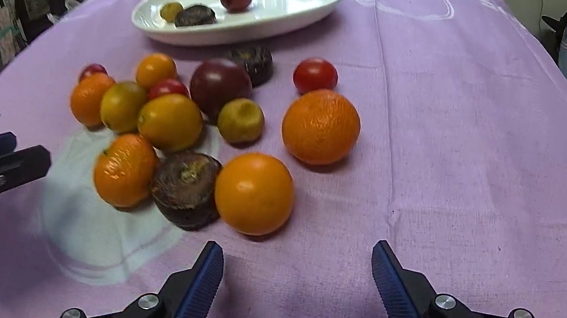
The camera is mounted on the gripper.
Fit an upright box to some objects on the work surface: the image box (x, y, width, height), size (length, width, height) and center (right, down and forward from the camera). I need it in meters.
- orange fruit: [214, 153, 81, 83]; [0.034, 0.031, 0.031]; [-0.012, 0.021, 0.131] m
- orange fruit: [93, 134, 65, 74]; [0.040, 0.030, 0.031]; [-0.087, 0.011, 0.146] m
- orange fruit: [282, 89, 79, 76]; [0.038, 0.036, 0.031]; [0.020, -0.013, 0.155] m

